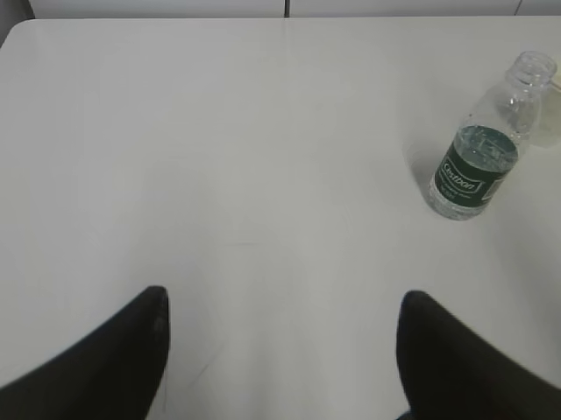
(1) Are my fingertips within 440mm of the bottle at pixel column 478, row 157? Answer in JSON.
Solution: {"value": true}
